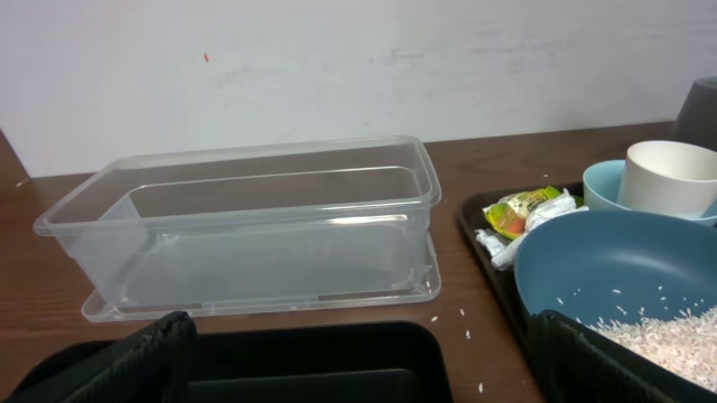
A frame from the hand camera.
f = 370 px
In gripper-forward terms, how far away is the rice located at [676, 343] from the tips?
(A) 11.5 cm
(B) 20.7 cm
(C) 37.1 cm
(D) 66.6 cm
(A) 11.5 cm

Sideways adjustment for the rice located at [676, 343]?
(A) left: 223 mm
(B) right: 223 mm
(B) right: 223 mm

